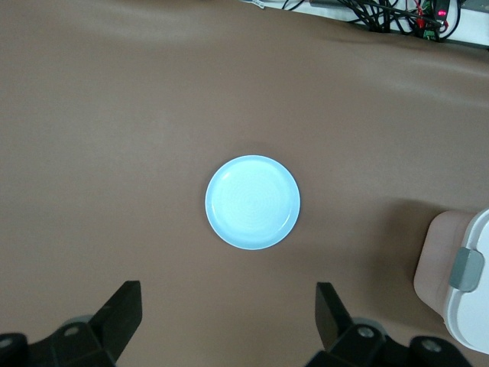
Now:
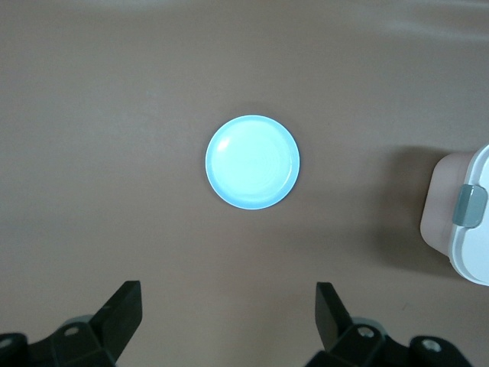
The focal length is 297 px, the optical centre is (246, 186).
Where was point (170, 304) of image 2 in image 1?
[154, 340]
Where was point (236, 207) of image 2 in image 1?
[232, 246]
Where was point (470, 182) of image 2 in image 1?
[467, 245]
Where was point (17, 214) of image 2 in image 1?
[3, 232]
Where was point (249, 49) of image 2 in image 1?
[259, 90]
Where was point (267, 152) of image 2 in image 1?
[268, 193]
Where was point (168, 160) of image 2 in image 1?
[168, 191]
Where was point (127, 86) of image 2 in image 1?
[135, 114]
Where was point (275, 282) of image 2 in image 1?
[264, 325]
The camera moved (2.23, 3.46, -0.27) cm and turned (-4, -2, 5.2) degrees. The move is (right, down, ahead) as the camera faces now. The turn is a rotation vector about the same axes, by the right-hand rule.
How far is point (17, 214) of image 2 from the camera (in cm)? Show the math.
Same point in image 1: (3, 232)
Lens distortion: small
With the camera's turn undone = (3, 232) rotated by (4, 2, -5.2) degrees = (26, 231)
Parallax in y = 231 - 214 = 17 px
Pixels from centre = 231 - 186 = 45 px
Depth = (focal length * move down - pixels from centre * move ahead) / parallax = (297 * 3.46 - 45 * (-0.27)) / 17 = (1027.62 - (-12.15)) / 17 = 1039.77 / 17 = 61.2 cm
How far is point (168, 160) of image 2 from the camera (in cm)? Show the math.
Same point in image 1: (168, 191)
Lens distortion: small
With the camera's turn undone = (168, 191) rotated by (4, 2, -5.2) degrees = (179, 177)
Parallax in y = 177 - 160 = 17 px
Pixels from centre = 177 - 186 = -9 px
Depth = (focal length * move down - pixels from centre * move ahead) / parallax = (297 * 3.46 - (-9) * (-0.27)) / 17 = (1027.62 - 2.43) / 17 = 1025.19 / 17 = 60.3 cm
